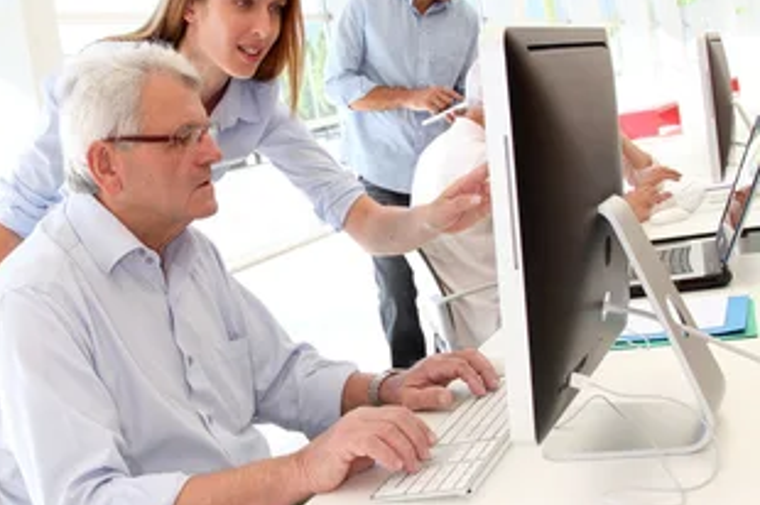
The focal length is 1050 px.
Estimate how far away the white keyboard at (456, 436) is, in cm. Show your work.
Edge pixels: (501, 382), (406, 502)
Actual size ≈ 18.0 cm
Size in the image = √((501 − 406)² + (502 − 382)²) = 153 px
Depth = focal length × actual size / size in the image = 1050 × 18.0 / 153 = 123.5 cm
